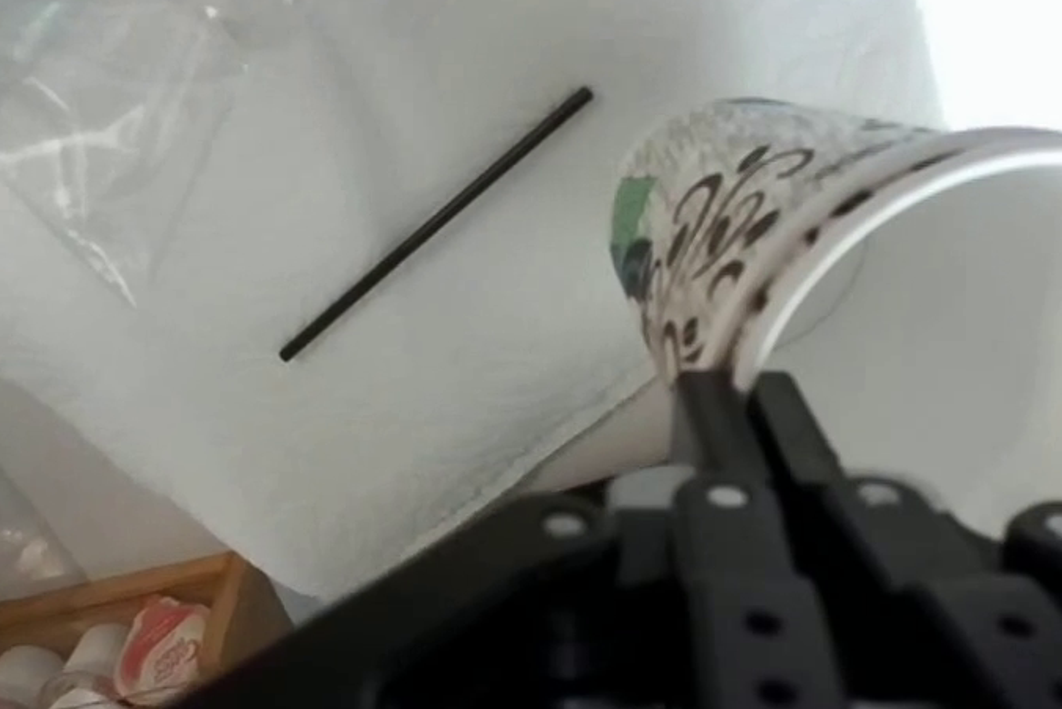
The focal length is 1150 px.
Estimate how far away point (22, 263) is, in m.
0.332
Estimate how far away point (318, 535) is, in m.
0.383
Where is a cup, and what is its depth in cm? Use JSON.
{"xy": [1034, 396], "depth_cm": 21.3}
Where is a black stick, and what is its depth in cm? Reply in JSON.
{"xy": [566, 110], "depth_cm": 30.6}
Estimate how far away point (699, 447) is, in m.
0.145
